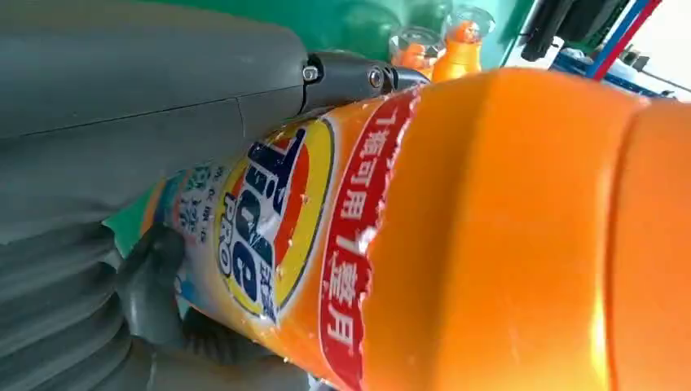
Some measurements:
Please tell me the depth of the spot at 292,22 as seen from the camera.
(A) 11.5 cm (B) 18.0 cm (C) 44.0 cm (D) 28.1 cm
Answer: (D)
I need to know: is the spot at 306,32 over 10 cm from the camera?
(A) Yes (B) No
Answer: (A)
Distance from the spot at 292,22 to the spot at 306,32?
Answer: 2.0 cm
